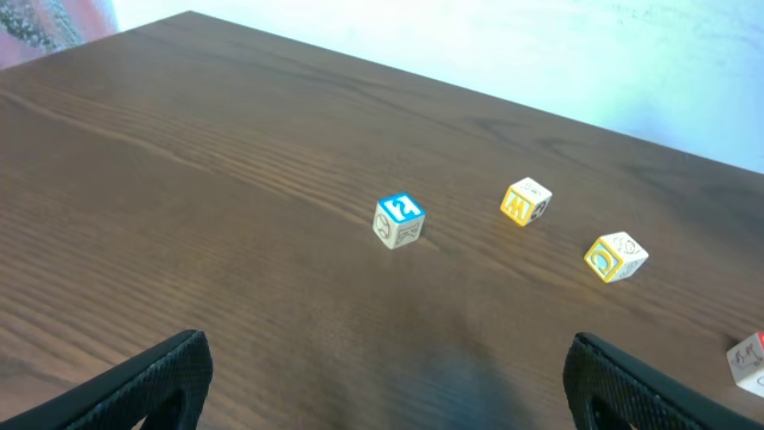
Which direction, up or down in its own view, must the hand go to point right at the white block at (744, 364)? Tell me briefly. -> In the picture, down.
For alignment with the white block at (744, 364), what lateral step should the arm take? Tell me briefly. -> About 25.7 centimeters right.
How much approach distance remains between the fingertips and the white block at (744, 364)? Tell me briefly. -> About 13.0 centimeters along the axis.
